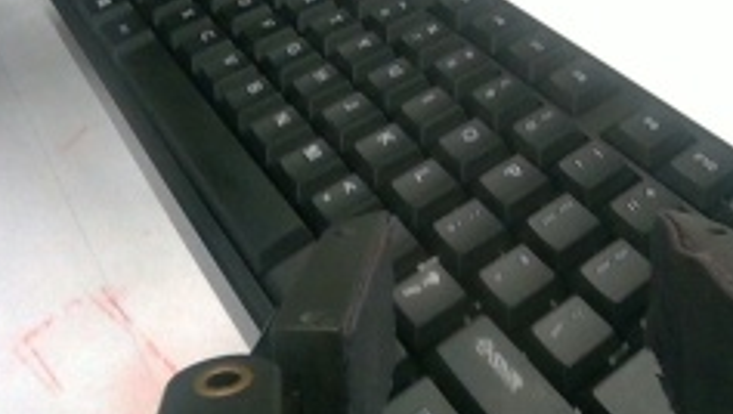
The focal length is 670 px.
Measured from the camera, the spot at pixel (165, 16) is 0.255m away.
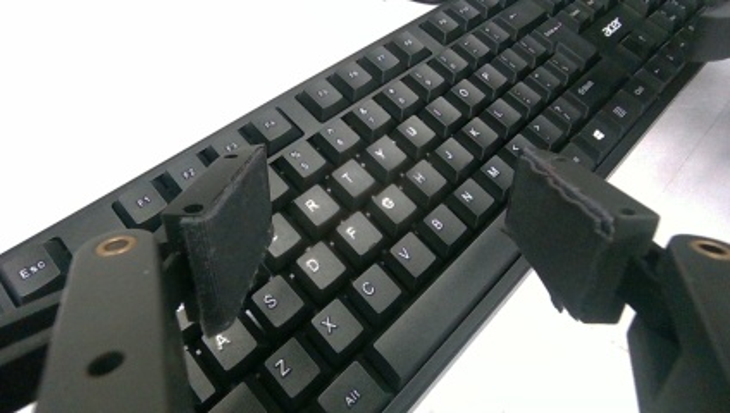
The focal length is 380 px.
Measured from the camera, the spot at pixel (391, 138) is 0.166m away.
